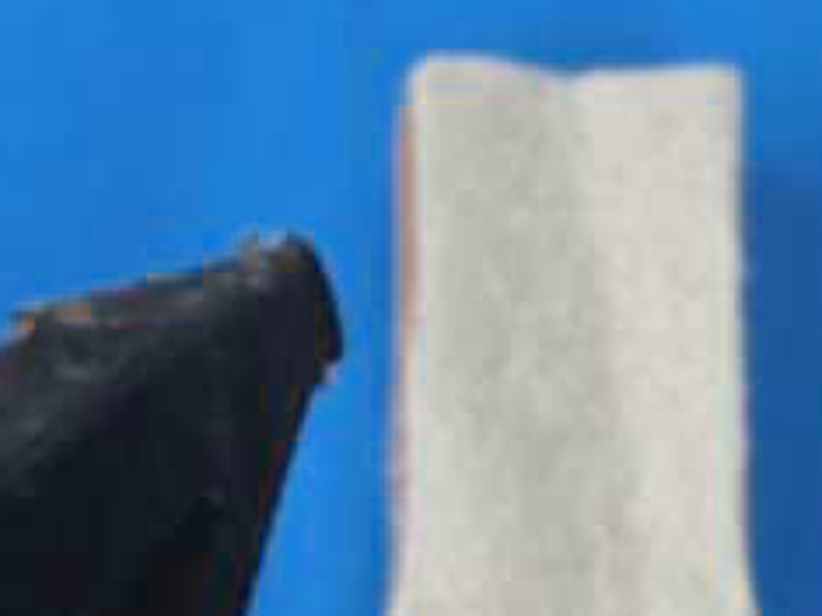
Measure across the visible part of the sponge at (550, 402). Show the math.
True span ≈ 5.4 cm
Edge pixels: (397, 402), (743, 402)
Span in the image = 743 − 397 = 346 px
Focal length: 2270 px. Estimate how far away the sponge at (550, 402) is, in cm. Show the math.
Depth = focal length × true span / span in the image = 2270 × 5.4 / 346 = 35.4 cm
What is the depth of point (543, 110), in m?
0.375
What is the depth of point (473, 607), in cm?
33.4
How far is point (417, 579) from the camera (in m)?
0.334
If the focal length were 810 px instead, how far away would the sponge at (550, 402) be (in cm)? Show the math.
Depth = focal length × true span / span in the image = 810 × 5.4 / 346 = 12.6 cm
